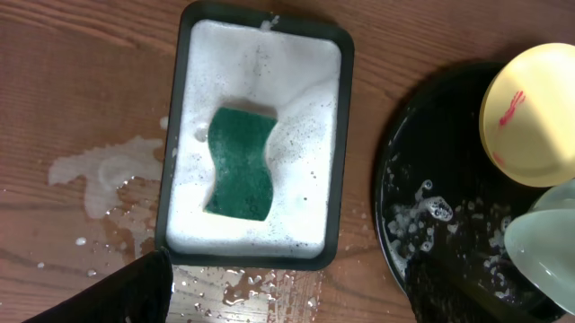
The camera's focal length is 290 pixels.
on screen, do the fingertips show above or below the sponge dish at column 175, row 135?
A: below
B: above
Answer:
A: below
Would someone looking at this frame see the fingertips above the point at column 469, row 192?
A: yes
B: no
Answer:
B: no
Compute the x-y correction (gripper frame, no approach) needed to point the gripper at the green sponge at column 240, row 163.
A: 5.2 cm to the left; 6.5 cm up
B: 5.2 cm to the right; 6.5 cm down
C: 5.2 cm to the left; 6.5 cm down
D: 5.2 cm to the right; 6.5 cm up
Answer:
C: 5.2 cm to the left; 6.5 cm down
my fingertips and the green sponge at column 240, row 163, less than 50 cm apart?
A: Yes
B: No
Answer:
A: Yes
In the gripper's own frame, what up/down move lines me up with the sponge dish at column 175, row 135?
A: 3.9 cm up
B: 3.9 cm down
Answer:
B: 3.9 cm down
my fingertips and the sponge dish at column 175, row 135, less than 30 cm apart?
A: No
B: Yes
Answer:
B: Yes
